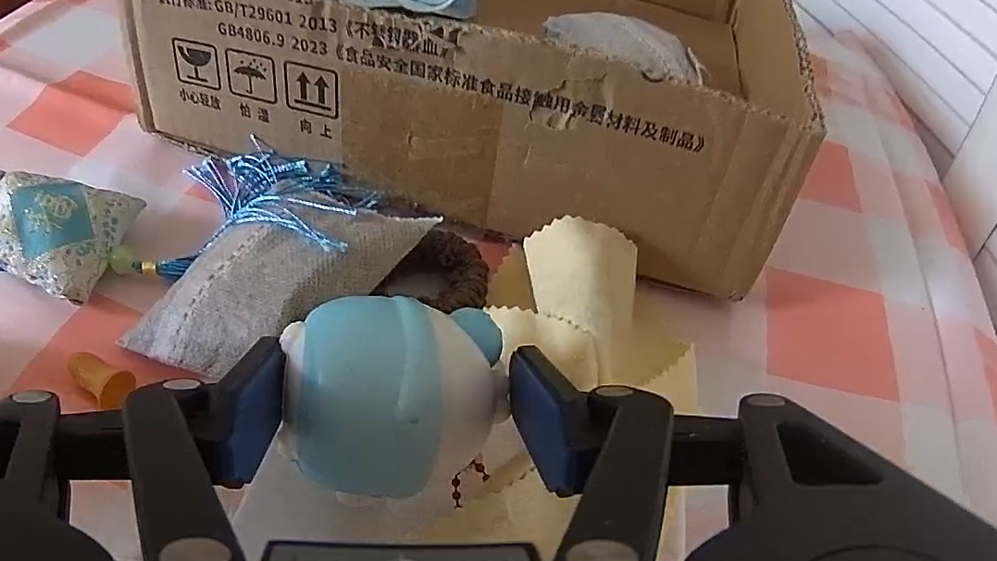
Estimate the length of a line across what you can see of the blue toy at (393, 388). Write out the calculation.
Actual span ≈ 4.1 cm
Opposite edges: (392, 499), (395, 295)
Span in the image = √((395 - 392)² + (499 - 295)²) = 204 px
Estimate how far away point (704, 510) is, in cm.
16.4
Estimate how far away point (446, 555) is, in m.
0.062
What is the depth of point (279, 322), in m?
0.175
